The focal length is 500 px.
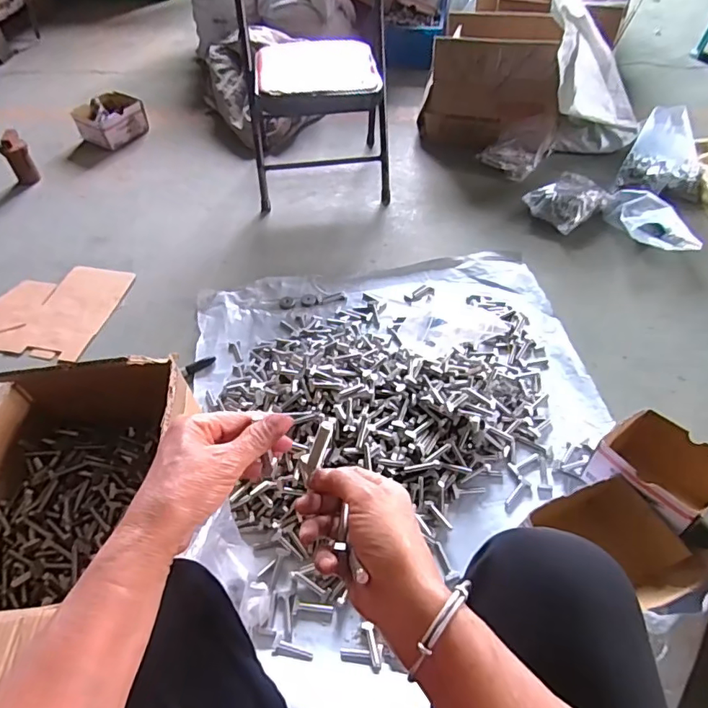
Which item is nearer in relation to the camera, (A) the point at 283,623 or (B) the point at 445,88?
(A) the point at 283,623

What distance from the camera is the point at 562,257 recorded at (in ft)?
3.681

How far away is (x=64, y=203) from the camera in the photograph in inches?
52.33

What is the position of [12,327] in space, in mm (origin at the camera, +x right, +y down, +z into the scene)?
(-710, -54, 1049)

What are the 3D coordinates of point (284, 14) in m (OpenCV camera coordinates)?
(-0.230, -1.121, 1.691)

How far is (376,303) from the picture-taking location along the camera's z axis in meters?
1.044

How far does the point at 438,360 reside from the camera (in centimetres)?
87.4

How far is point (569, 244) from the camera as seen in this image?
114.9cm

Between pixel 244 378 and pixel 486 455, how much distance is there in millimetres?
441

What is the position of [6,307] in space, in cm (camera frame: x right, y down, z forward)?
(-74.5, -9.9, 108.1)

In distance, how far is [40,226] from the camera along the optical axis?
1.273 metres

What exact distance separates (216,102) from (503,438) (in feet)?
4.359

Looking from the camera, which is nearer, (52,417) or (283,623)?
(283,623)

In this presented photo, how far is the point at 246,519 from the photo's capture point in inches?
29.08

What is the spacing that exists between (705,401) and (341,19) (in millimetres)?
1619

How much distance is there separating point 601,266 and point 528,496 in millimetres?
593

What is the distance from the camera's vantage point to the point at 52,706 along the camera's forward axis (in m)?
0.236

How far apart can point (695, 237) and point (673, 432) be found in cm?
54.8

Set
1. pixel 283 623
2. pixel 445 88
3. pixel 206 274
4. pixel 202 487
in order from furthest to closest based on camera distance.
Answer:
pixel 445 88 → pixel 206 274 → pixel 283 623 → pixel 202 487

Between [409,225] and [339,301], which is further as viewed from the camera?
[409,225]

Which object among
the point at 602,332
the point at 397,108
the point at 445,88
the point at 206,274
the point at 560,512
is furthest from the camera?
the point at 397,108

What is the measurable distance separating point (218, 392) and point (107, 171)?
0.920m

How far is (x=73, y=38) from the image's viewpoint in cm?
218.5
